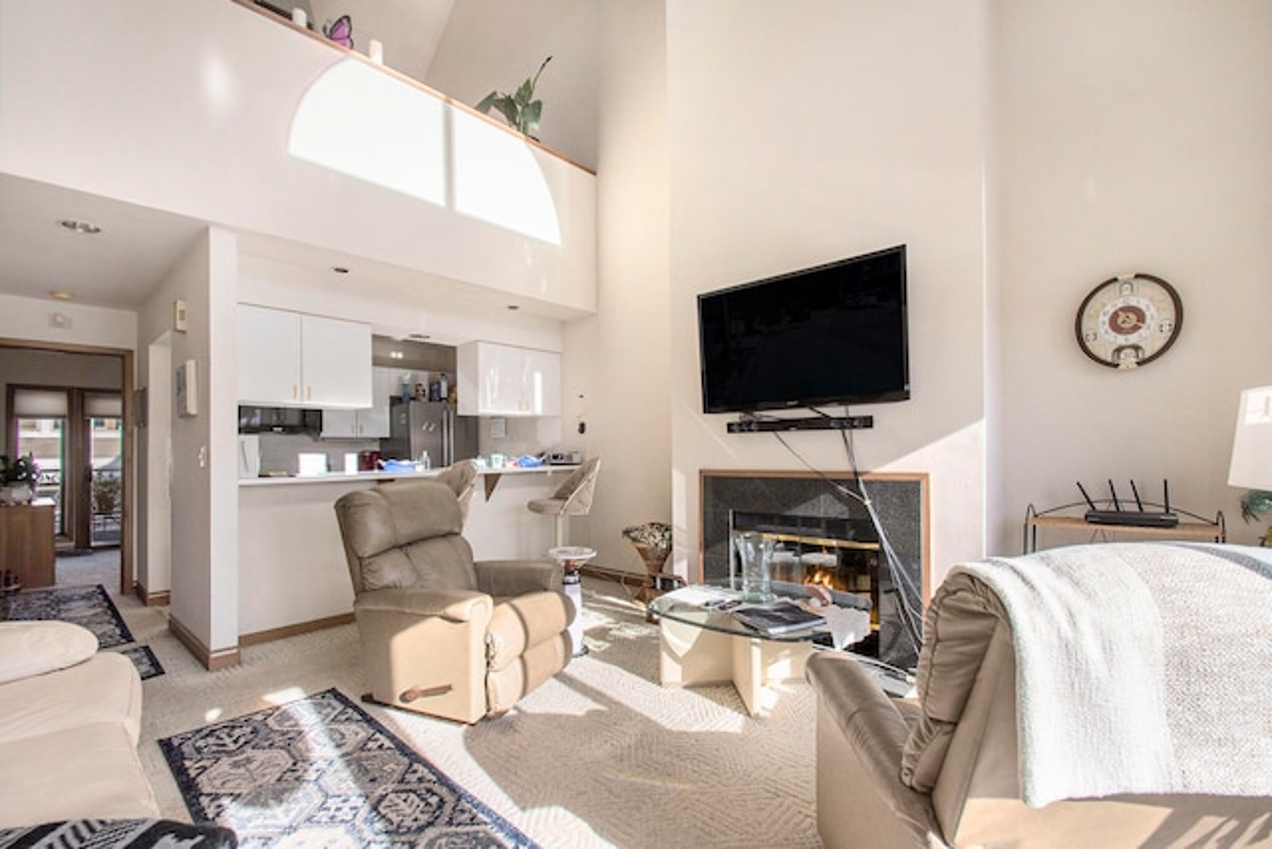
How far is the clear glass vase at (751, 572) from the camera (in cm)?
272.3
